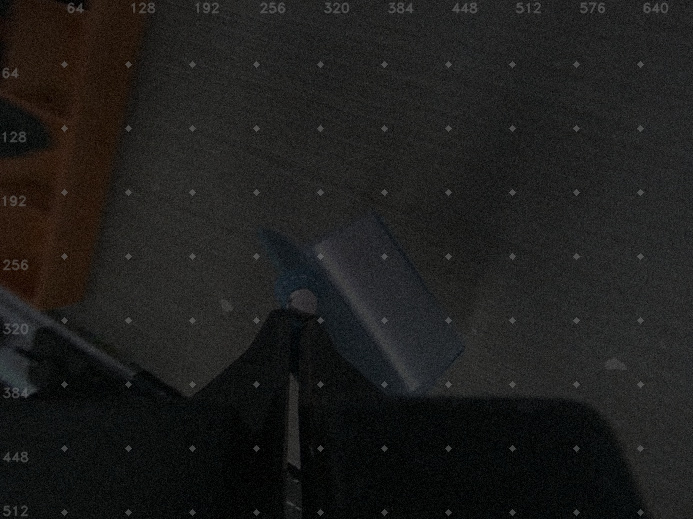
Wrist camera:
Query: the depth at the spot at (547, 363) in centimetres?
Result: about 31.2 cm
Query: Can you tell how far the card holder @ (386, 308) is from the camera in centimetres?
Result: about 20.7 cm
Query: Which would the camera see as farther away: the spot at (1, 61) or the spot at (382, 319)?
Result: the spot at (1, 61)
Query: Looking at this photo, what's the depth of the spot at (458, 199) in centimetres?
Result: about 31.5 cm
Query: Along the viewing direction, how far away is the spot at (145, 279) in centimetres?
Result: about 41.2 cm
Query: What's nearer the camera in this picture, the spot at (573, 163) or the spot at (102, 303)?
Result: the spot at (573, 163)
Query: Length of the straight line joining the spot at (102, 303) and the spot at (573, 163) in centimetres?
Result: about 41.1 cm
